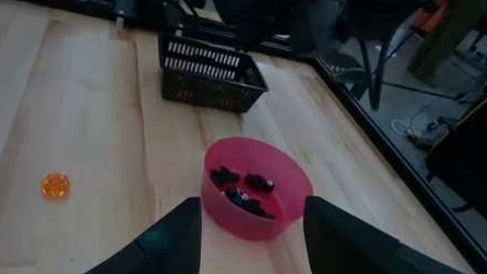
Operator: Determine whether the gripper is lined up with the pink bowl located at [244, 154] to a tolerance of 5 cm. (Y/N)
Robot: N
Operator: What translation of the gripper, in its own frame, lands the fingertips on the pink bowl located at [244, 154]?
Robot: 1.9 cm to the right, then 9.4 cm down, then 28.8 cm forward
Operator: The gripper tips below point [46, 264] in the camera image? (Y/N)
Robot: N
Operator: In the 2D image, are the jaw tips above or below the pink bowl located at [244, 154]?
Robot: below
